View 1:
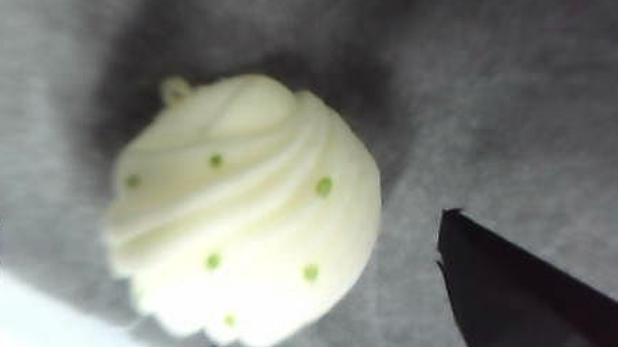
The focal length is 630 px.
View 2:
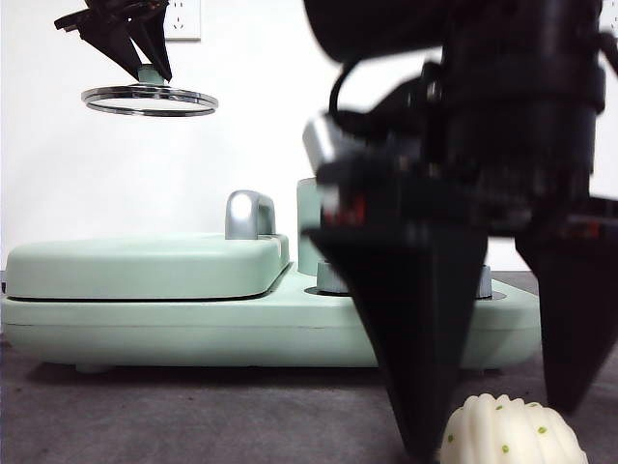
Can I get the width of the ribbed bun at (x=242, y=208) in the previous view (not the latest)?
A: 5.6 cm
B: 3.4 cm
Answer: A
